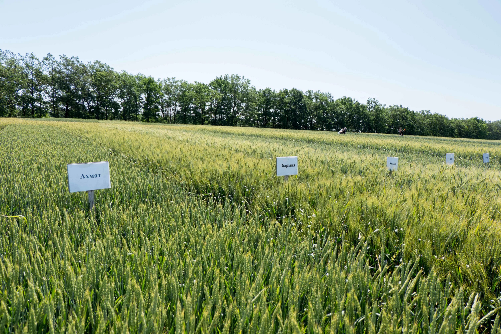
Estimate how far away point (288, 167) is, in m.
2.684
